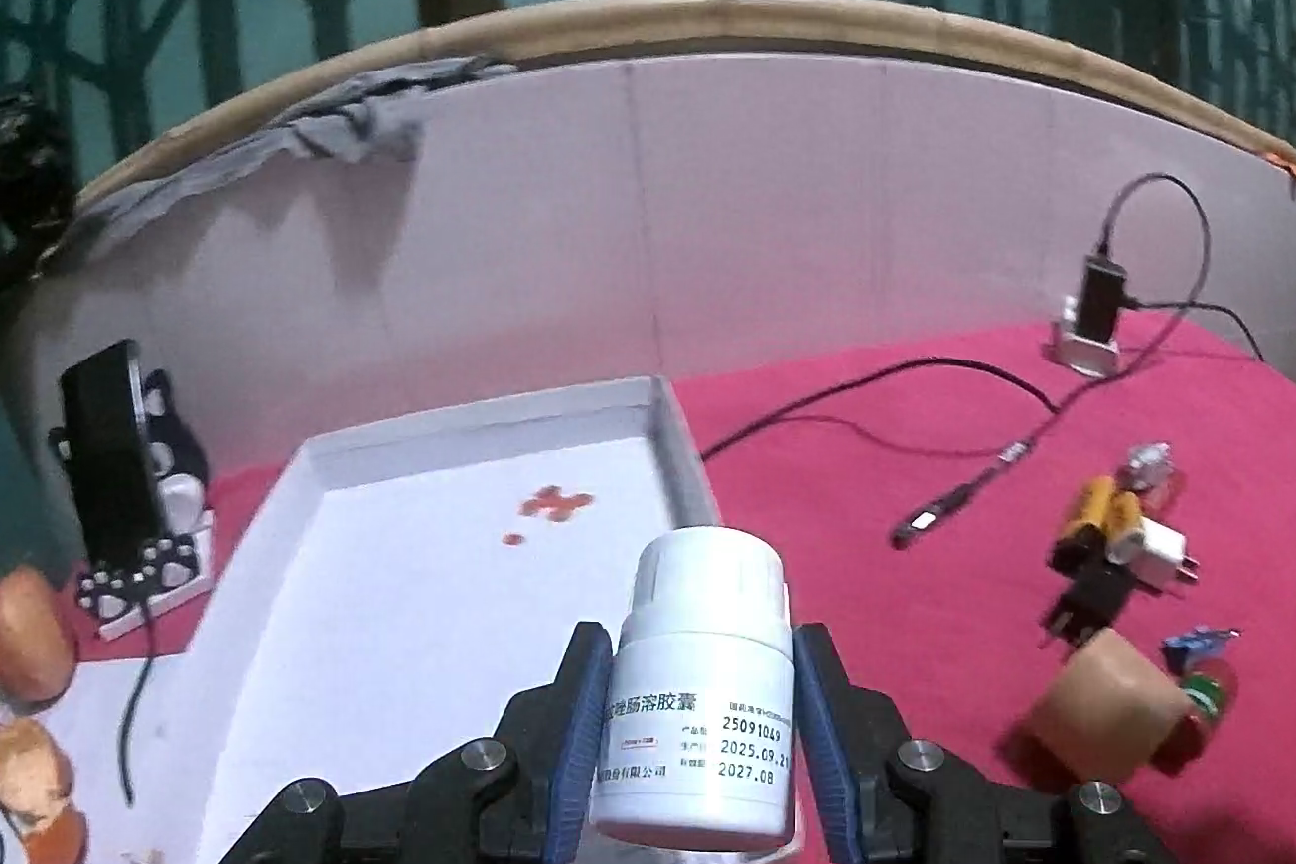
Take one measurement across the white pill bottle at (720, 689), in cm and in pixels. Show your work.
Real size ~ 3.2 cm
Opposite edges: (608, 688), (794, 691)
Size in the image = sqrt((794 - 608)**2 + (691 - 688)**2) = 186 px
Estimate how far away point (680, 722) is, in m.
0.092
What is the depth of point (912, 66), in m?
0.378
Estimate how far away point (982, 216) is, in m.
0.465
